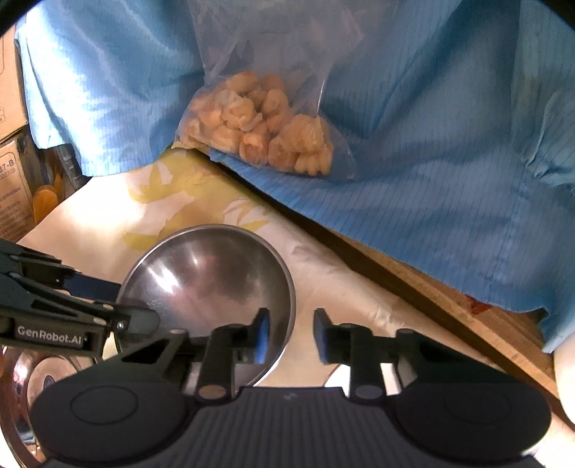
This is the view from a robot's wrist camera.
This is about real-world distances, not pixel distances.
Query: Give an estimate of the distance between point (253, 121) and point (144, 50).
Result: 17.6 centimeters.
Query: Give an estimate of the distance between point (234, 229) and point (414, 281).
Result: 12.6 centimeters.
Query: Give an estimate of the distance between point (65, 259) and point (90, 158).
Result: 12.2 centimeters.
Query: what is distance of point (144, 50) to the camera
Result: 20.3 centimeters.
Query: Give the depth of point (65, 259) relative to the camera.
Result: 23.0 centimeters.
